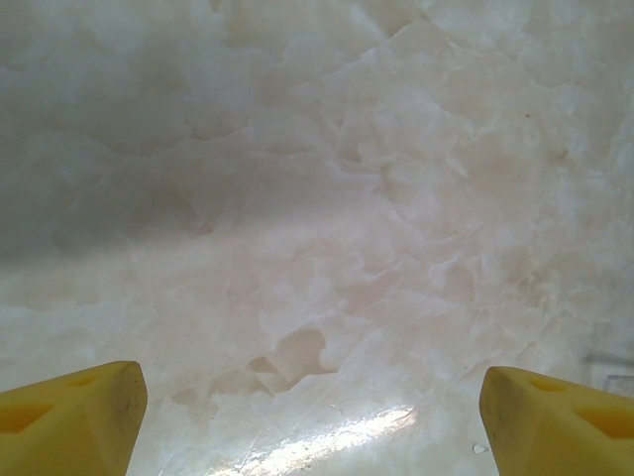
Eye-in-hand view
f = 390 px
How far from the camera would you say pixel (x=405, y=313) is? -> It's 21.5 centimeters away.
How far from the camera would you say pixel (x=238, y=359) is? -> It's 18.5 centimeters away.
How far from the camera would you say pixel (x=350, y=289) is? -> It's 20.4 centimeters away.
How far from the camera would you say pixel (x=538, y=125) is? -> It's 25.1 centimeters away.
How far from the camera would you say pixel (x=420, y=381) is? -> It's 21.6 centimeters away.
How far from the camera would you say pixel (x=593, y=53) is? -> It's 27.0 centimeters away.
